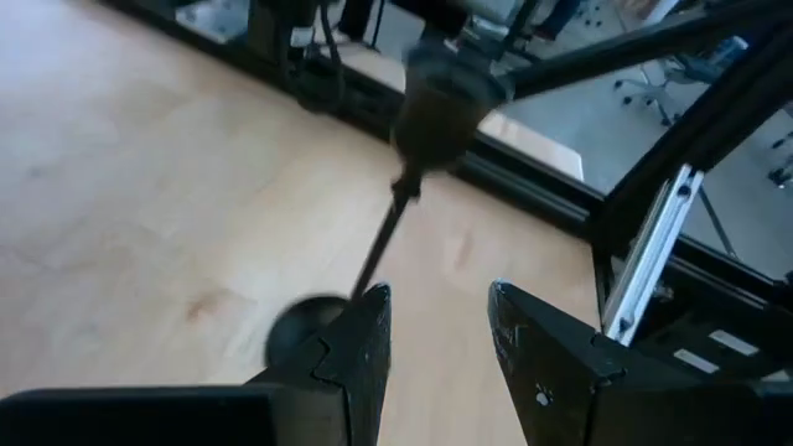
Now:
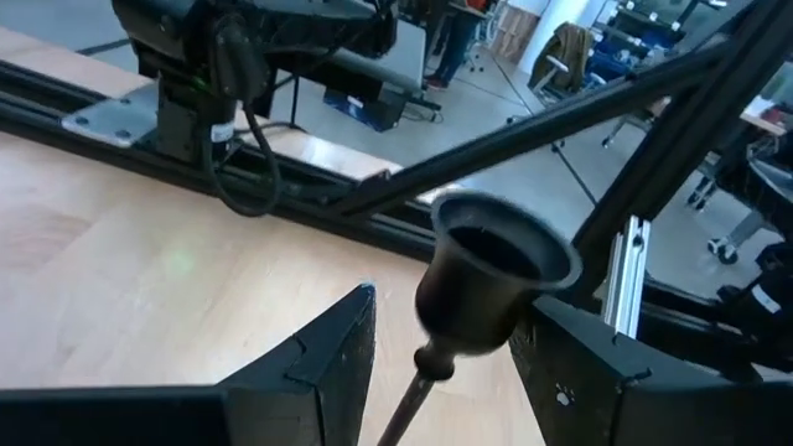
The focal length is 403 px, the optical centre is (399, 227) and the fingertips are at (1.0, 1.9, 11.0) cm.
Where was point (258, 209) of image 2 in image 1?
[322, 107]
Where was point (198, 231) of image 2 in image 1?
[272, 122]
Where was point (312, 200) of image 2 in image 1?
[373, 109]
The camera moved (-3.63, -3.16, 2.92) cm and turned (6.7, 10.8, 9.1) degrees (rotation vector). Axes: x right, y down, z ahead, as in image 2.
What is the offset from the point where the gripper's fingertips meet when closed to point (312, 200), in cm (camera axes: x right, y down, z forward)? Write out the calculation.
Match in image 1: (373, 109)
Lens distortion: small
Corrected for the turn = (373, 109) rotated by (-6.7, -10.8, -9.1) degrees = (282, 167)
Shift in y = 167 - 200 = -33 px
Pixels from centre = 167 - 227 = -60 px
Depth = (focal length * move down - pixels from centre * move ahead) / shift = (403 * (-3.16) - (-60) * 2.92) / (-33) = (-1273.48 - (-175.2)) / (-33) = -1098.28 / (-33) = 33.3 cm
Right of the camera = (x - centre x) * depth / focal length = (312 - 399) * 33.3 / 403 = -7.2 cm
Down from the camera = (y - centre y) * depth / focal length = (200 - 227) * 33.3 / 403 = -2.2 cm
Offset = (right, down, depth) - fingertips = (-7.2, -2.2, 33.3) - (1.0, 1.9, 11.0) = (-8.2, -4.1, 22.3) cm
Between the fingers? no
